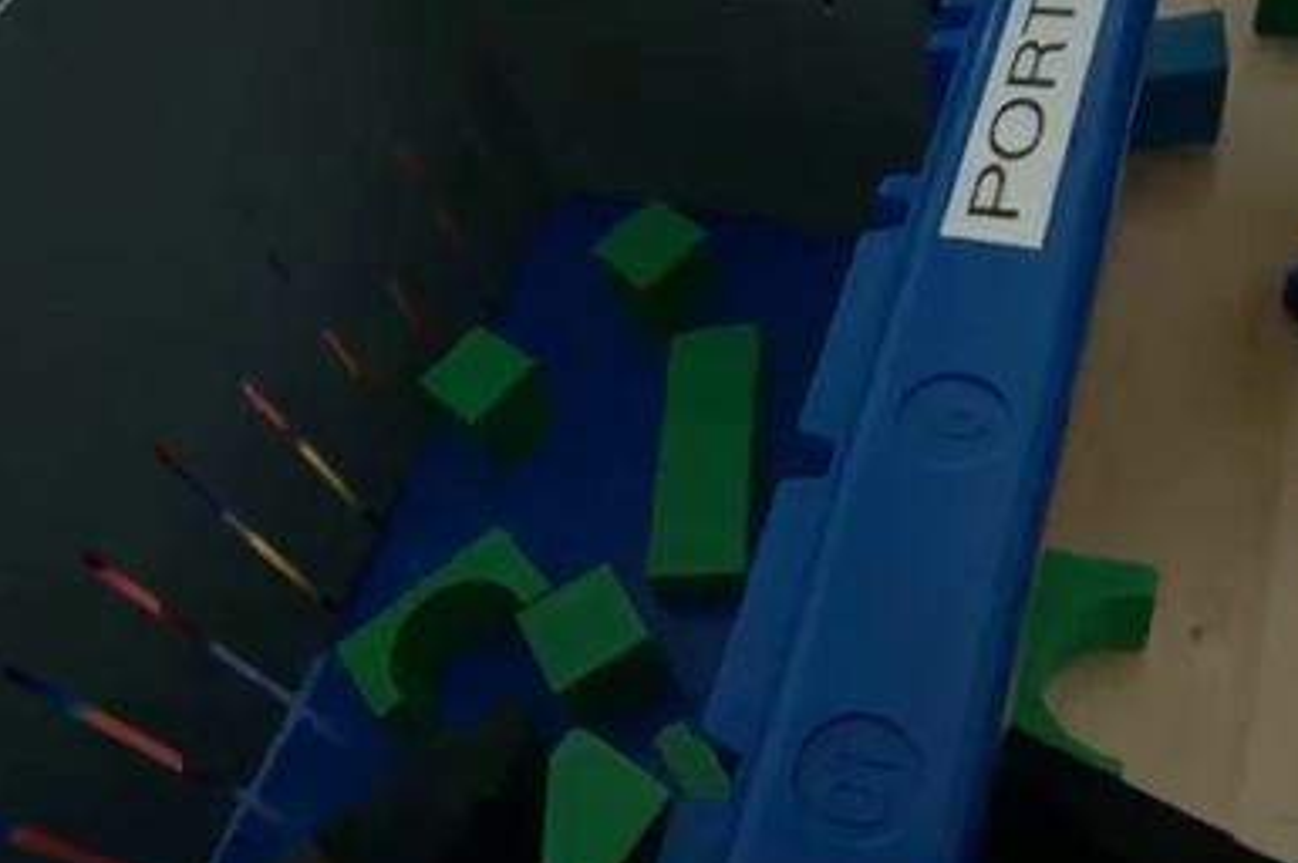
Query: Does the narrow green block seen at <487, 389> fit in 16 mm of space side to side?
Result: no
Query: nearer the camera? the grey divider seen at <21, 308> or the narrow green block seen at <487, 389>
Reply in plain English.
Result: In the depth comparison of the grey divider seen at <21, 308> and the narrow green block seen at <487, 389>, the closer one is the grey divider.
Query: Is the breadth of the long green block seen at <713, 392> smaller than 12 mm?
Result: no
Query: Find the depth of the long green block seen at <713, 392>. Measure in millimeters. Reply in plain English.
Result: As far as I can tell, the long green block seen at <713, 392> is 322 mm from the camera.
